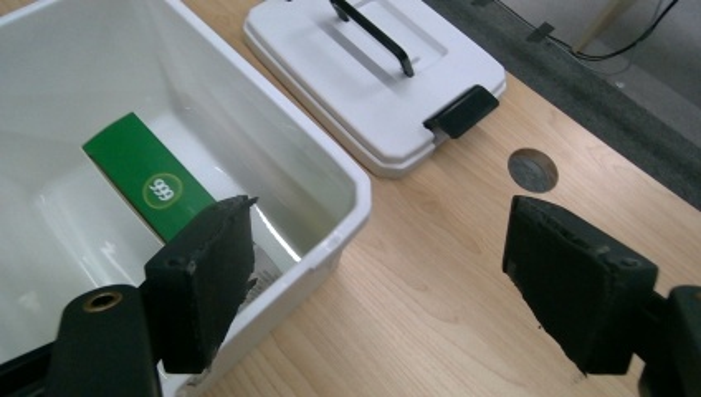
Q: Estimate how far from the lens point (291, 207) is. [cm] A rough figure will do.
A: 28 cm.
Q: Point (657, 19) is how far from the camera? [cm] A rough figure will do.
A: 129 cm.
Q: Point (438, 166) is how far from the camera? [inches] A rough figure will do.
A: 13 in.
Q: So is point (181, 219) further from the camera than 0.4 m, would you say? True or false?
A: False.
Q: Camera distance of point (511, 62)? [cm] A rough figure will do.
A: 127 cm.
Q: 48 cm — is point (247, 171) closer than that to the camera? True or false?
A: True.
